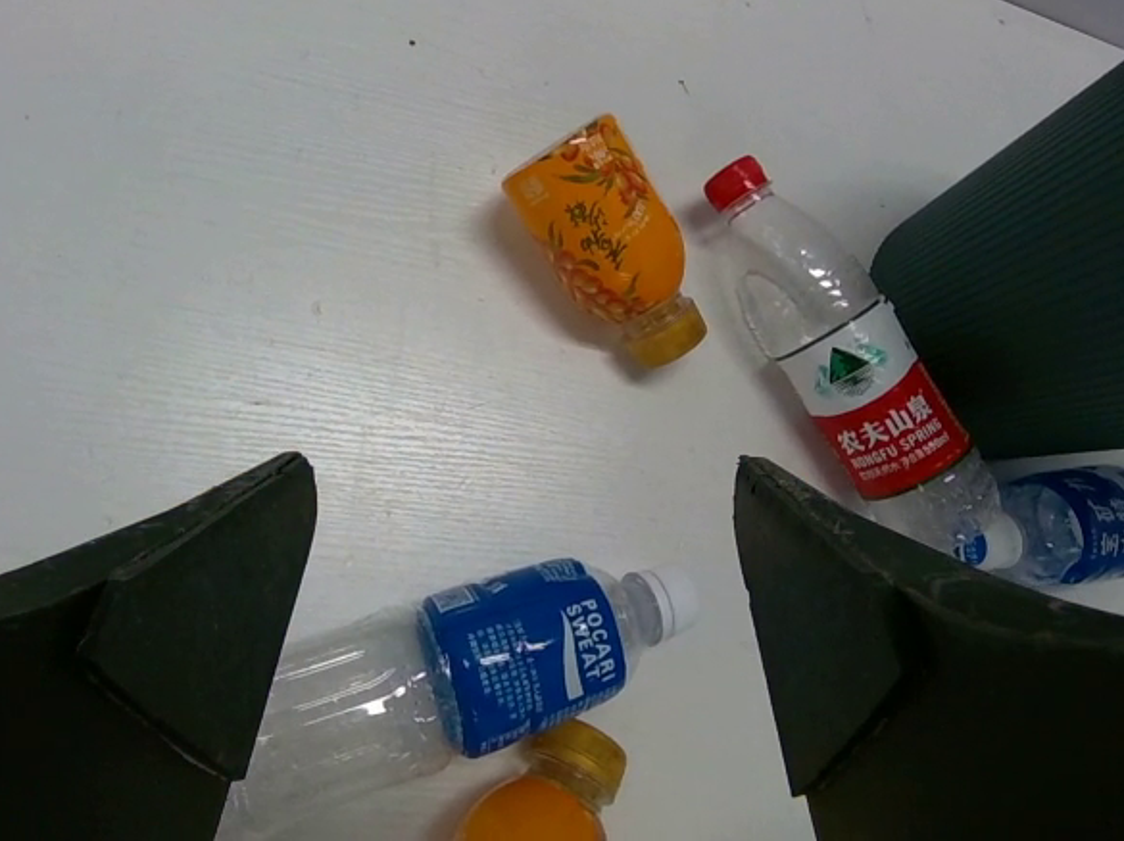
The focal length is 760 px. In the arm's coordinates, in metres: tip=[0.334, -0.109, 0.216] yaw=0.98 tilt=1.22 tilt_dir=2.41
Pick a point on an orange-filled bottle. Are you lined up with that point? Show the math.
Orange-filled bottle: pixel (573, 778)
Spot straight below the gripper: (378, 556)
Error right in the image ~ 0.079 m
Error up in the image ~ -0.087 m
Image right, in the arm's axes = (cos(yaw), sin(yaw)) = (cos(0.98), sin(0.98)) = (0.557, 0.830)
Image up, in the arm's axes = (-sin(yaw), cos(yaw)) = (-0.830, 0.557)
Move = error right * image right + error up * image up = 0.079 * (0.557, 0.830) + (-0.087) * (-0.830, 0.557) = (0.116, 0.017) m
Goal = tip + move = (0.334, -0.109) + (0.116, 0.017) = (0.450, -0.092) m
Distance to move = sqrt(0.116**2 + 0.017**2) = 0.117 m
Lined up (within 0.02 m)? 0.117 >= 0.02, so no
